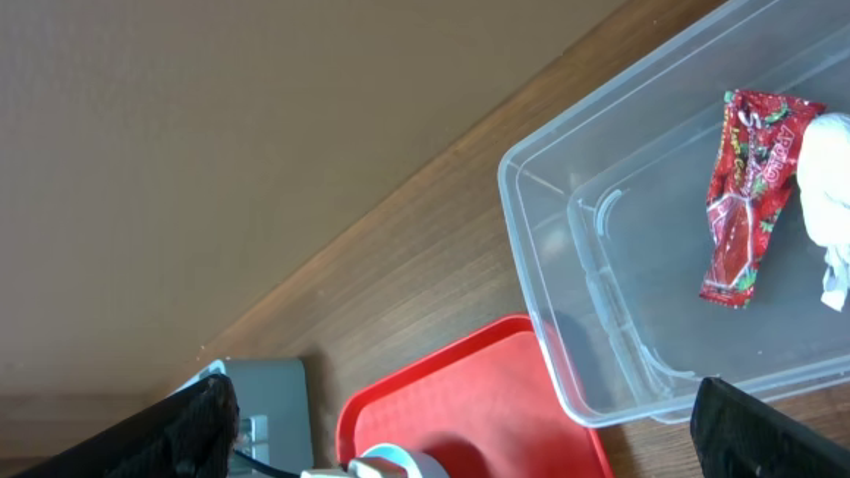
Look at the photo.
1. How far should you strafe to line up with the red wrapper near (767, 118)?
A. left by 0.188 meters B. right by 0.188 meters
B.
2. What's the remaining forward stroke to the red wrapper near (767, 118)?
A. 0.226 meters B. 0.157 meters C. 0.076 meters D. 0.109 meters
A.
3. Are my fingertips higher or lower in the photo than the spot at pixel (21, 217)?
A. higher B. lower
B.
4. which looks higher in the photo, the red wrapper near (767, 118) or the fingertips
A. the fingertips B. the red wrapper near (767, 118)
B.
